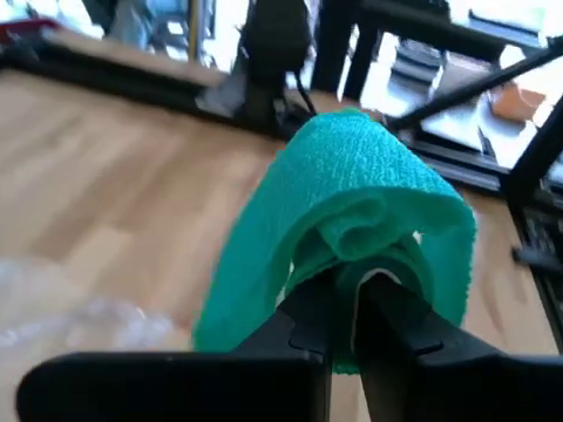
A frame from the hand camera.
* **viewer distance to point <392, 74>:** 2984 mm.
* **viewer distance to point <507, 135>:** 2304 mm.
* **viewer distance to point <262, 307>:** 106 mm.
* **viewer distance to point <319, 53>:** 862 mm.
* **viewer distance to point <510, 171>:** 484 mm.
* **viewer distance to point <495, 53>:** 698 mm.
